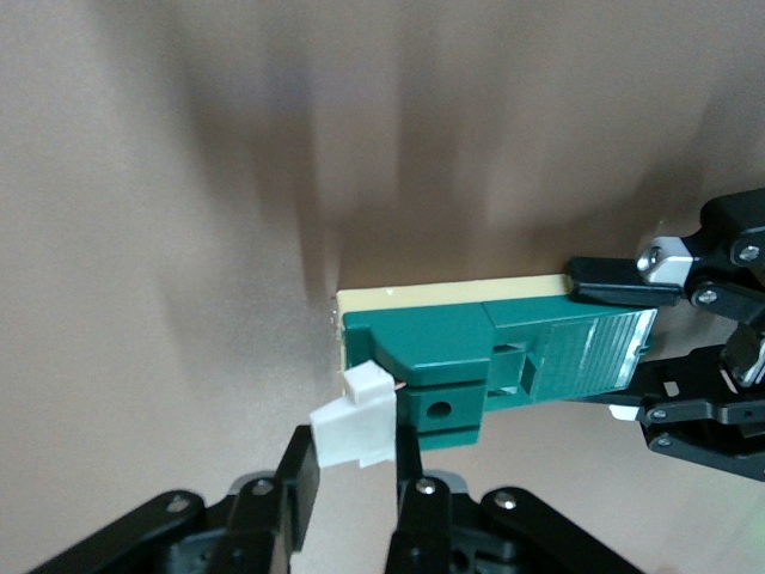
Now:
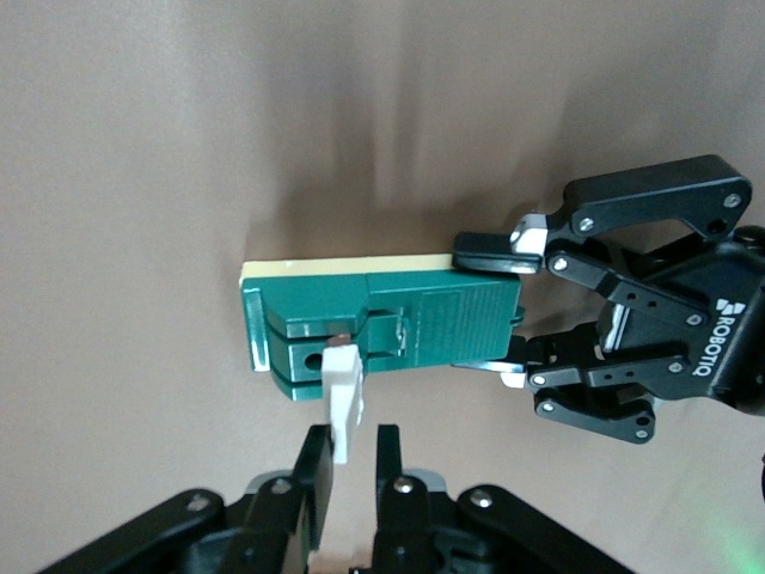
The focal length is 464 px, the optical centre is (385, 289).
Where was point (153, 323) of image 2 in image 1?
[229, 360]
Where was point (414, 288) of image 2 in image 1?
[542, 321]
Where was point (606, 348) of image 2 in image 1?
[745, 382]
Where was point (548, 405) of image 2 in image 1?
[664, 440]
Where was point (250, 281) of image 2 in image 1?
[352, 316]
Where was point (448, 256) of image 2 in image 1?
[560, 278]
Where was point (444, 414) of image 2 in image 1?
[531, 445]
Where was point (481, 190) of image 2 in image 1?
[603, 206]
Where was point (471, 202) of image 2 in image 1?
[591, 219]
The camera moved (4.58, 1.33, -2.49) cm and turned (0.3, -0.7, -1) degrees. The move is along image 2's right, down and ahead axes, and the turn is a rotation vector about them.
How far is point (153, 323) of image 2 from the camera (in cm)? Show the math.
Match in image 1: (229, 360)
Lens distortion: small
Corrected for the turn = (229, 360) rotated by (-0.3, 0.7, 1) degrees = (234, 360)
Disparity in x = 234 - 153 = 81 px
Pixels from centre = 234 - 385 = -151 px
Depth = (focal length * move right - pixels from centre * move ahead) / disparity = (464 * 4.58 - (-151) * (-2.49)) / 81 = (2125.12 - 375.99) / 81 = 1749.13 / 81 = 21.6 cm
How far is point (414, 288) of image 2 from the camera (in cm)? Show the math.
Match in image 1: (542, 321)
Lens distortion: small
Corrected for the turn = (542, 321) rotated by (-0.3, 0.7, 1) degrees = (548, 326)
Disparity in x = 548 - 414 = 134 px
Pixels from centre = 548 - 385 = 163 px
Depth = (focal length * move right - pixels from centre * move ahead) / disparity = (464 * 4.58 - 163 * (-2.49)) / 134 = (2125.12 - (-405.87)) / 134 = 2530.99 / 134 = 18.9 cm
